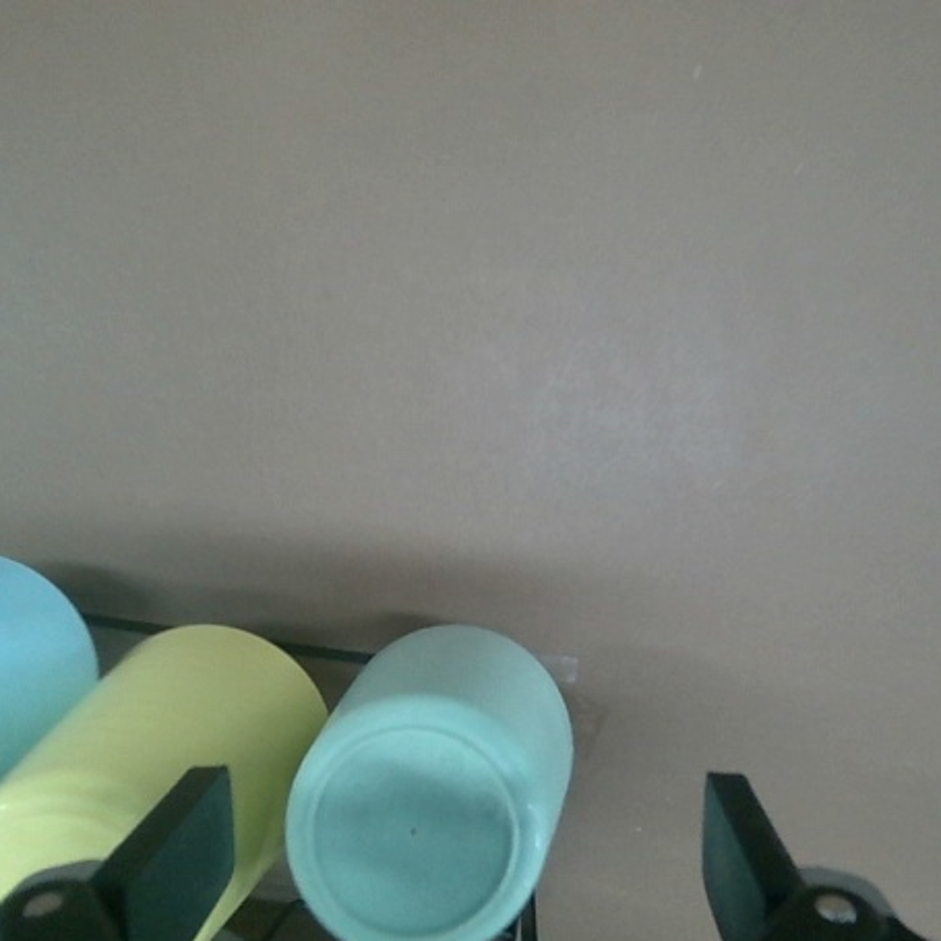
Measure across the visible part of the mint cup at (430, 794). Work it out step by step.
Real size ~ 6.1 cm
Endpoints: (310, 749), (554, 841)
Apparent size = sqrt((554 - 310)**2 + (841 - 749)**2) = 261 px
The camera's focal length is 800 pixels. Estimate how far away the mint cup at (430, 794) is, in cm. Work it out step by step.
Distance = focal length * real size / apparent size = 800 * 6.1 / 261 = 18.7 cm
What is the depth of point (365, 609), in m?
0.33
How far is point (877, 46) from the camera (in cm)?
32.6
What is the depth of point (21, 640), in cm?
22.1
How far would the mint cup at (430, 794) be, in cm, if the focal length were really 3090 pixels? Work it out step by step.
Distance = focal length * real size / apparent size = 3090 * 6.1 / 261 = 72.2 cm
